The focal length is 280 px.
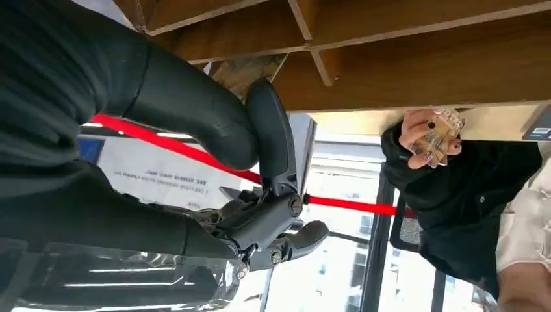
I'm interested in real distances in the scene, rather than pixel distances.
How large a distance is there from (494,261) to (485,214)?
12.5cm

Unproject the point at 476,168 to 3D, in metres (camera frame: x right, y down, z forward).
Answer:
(0.470, 0.025, 0.652)

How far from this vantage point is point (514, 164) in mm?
647

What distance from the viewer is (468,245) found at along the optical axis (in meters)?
0.71

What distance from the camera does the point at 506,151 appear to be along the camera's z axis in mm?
649

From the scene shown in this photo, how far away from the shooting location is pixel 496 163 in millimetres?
643

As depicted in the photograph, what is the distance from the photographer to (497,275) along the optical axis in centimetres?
68.5

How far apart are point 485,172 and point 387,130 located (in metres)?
0.28

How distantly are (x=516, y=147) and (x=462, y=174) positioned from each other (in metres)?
0.13

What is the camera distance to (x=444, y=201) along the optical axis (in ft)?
2.22

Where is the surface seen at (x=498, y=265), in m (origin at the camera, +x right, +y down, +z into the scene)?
(0.549, 0.266, 0.688)

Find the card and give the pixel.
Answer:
[441, 133]

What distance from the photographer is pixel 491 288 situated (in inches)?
27.37

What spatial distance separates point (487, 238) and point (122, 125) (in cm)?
102.8

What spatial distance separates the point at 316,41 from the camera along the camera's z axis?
0.13 m
